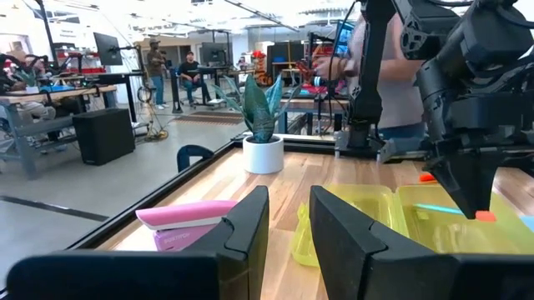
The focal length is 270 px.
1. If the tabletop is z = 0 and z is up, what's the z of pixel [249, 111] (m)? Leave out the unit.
0.145
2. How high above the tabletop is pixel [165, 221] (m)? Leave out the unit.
0.070
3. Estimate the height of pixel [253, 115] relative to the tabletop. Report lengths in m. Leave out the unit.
0.136
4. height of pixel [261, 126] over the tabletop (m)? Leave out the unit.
0.110
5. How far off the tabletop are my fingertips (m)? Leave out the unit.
0.203
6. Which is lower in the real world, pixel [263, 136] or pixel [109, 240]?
pixel [109, 240]
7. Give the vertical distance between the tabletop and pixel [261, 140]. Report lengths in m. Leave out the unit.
0.070
